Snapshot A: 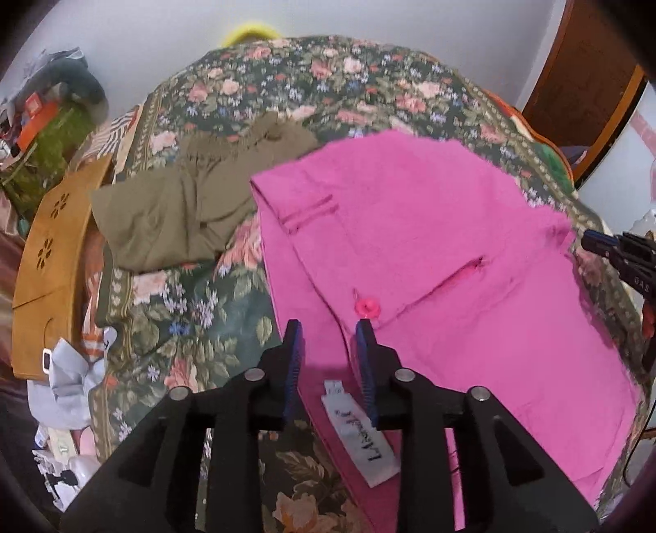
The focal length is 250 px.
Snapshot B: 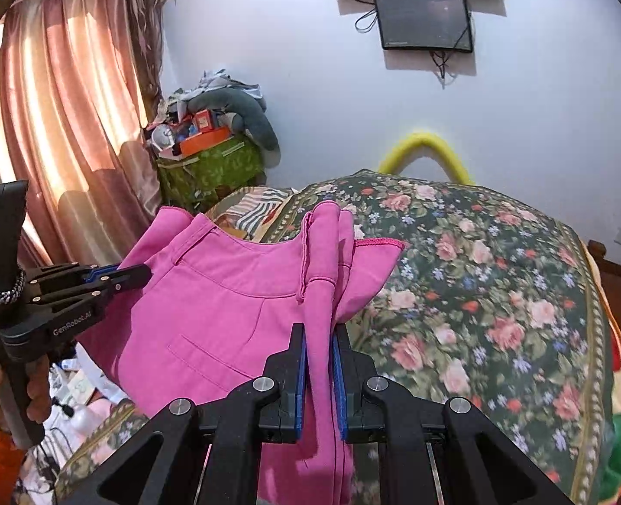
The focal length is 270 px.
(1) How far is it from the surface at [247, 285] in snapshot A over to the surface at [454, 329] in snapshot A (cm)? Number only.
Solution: 15.2
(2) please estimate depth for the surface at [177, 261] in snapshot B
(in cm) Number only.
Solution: 21.3
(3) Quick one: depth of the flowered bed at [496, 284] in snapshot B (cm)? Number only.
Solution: 39.0
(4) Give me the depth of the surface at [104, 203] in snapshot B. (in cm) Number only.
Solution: 123.2
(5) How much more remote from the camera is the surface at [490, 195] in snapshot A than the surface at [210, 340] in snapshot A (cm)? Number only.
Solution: 9.0
